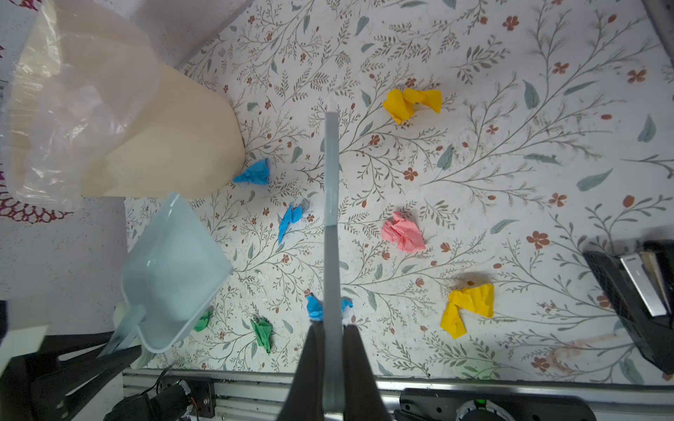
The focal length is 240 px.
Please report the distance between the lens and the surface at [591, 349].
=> About 9.6 inches
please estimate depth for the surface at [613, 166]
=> About 9.6 inches
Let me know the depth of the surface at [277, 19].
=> About 18.7 inches
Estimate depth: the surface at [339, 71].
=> About 15.8 inches
